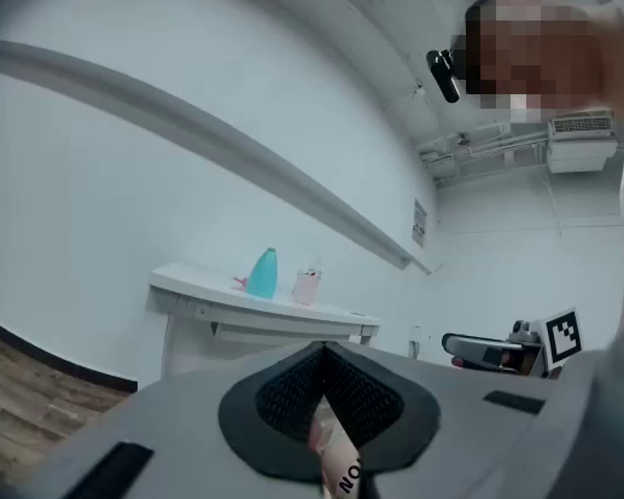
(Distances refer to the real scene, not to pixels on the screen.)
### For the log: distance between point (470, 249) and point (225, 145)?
2958 mm.

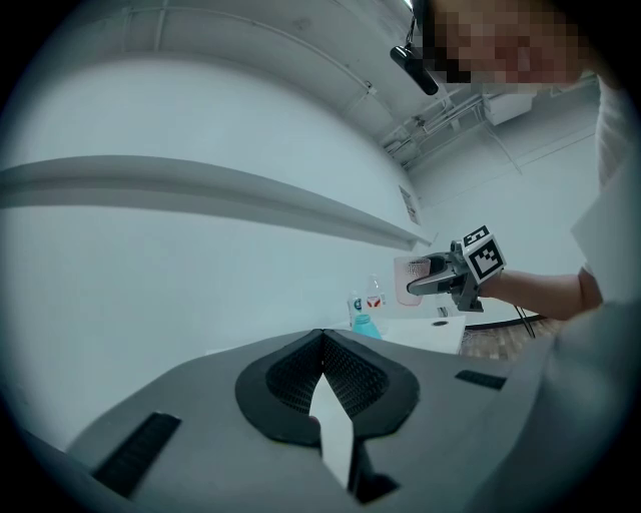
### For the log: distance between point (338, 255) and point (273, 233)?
442 mm.

